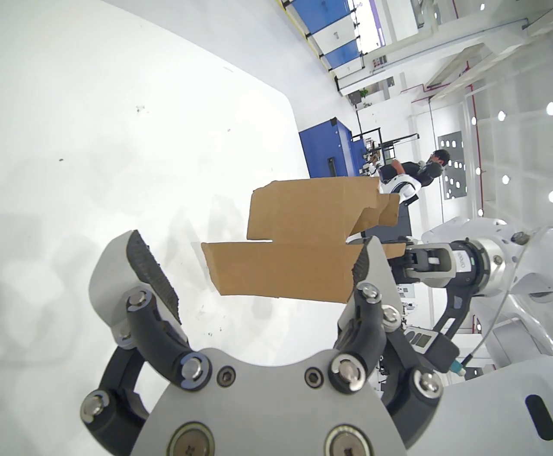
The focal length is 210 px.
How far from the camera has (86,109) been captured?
189mm

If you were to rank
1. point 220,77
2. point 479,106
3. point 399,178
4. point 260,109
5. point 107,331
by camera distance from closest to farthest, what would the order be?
point 107,331 < point 220,77 < point 260,109 < point 399,178 < point 479,106

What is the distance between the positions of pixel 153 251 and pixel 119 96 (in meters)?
0.178

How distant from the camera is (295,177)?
2.130 feet

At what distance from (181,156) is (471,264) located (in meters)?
0.388

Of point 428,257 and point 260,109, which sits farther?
point 260,109

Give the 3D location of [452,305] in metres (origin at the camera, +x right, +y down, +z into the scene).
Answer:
(0.235, 0.092, 0.251)

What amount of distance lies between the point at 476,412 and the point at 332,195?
17.56 inches

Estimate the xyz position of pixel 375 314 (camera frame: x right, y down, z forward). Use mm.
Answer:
(41, 31, 78)

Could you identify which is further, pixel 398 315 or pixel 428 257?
pixel 428 257

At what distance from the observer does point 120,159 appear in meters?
0.214

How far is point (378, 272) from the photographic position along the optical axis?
0.097 meters

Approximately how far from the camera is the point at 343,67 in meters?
5.381

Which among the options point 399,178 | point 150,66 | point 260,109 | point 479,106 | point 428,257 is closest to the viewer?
point 428,257

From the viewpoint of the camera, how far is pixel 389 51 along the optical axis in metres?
4.734

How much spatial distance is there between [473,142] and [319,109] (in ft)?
16.964

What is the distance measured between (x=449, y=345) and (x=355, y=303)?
0.226 m

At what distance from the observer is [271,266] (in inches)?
9.70

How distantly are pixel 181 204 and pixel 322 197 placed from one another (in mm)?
182

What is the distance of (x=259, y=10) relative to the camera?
2.365 m

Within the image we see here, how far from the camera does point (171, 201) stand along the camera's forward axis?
0.862ft

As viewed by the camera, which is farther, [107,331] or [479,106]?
[479,106]

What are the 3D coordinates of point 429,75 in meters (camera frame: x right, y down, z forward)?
(4.589, -4.538, 5.478)
